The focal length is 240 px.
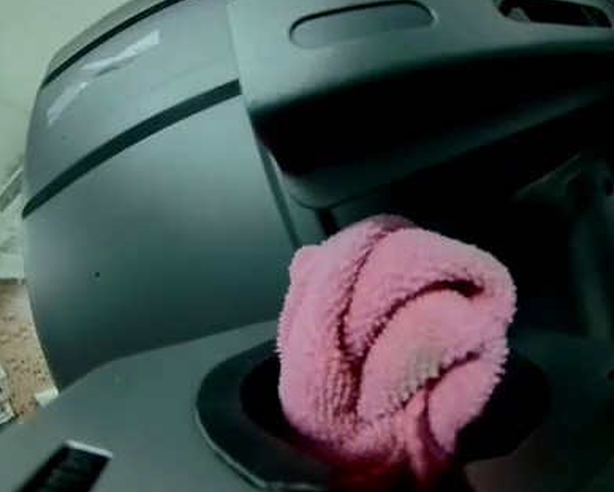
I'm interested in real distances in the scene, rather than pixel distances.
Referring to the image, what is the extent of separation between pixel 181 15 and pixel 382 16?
0.713ft

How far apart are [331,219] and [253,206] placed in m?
0.041

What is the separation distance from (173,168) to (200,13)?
0.138 meters

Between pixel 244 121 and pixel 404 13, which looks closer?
pixel 404 13

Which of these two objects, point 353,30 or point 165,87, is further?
point 165,87

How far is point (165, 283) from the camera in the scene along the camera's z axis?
0.439 feet

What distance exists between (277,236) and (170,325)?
0.082 metres

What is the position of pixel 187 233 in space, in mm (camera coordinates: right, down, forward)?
(-66, -5, 131)

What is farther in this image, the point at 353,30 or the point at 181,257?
the point at 181,257

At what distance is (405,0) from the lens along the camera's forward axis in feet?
0.107

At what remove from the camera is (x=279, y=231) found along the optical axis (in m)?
0.122

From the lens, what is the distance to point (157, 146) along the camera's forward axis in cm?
13.6

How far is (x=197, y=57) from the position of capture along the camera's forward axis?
0.436 feet

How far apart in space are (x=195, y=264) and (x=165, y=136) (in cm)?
8.1

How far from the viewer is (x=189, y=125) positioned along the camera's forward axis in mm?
133

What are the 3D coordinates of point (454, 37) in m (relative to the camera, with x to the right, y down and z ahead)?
(0.029, -0.043, 0.031)

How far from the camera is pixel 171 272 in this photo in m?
0.133

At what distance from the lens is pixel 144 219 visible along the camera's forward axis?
5.36 inches

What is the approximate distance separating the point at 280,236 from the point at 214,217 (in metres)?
0.038

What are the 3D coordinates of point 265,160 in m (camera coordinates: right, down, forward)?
(-0.024, -0.045, 0.124)

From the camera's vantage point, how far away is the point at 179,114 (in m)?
0.133
